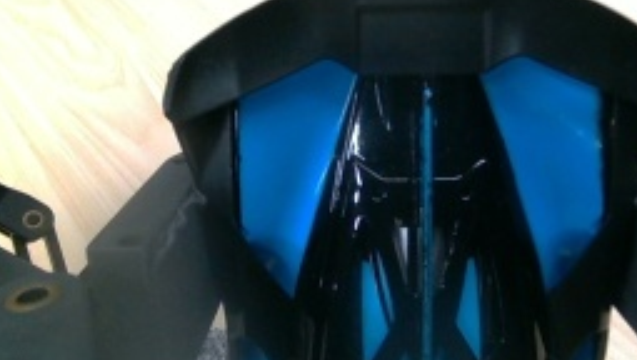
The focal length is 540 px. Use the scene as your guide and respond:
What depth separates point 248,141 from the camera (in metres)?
0.075

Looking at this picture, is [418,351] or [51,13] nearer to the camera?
[418,351]

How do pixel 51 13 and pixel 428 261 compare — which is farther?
pixel 51 13

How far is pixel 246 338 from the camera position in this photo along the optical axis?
78 mm

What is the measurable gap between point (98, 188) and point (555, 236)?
0.272 metres

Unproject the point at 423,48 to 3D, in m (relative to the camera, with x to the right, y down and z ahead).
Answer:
(0.013, -0.017, 0.067)

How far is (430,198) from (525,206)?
0.013 metres

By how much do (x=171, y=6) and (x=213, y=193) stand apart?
1.108 feet

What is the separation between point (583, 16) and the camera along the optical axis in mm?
65

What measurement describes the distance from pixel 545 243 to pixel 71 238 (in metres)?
0.264

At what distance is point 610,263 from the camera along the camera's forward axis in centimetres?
7.6

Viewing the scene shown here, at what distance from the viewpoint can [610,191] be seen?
0.072 metres

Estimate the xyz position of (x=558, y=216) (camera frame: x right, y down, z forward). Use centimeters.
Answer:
(3.3, 0.5, 7.3)

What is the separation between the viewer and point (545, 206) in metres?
0.073

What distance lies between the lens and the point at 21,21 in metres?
0.400

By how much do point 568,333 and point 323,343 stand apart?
34mm

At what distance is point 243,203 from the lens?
0.250ft

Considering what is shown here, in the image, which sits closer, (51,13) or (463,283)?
(463,283)

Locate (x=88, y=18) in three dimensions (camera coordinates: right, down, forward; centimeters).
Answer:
(-16.1, -11.4, 38.7)

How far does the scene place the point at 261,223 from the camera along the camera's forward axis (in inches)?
3.01
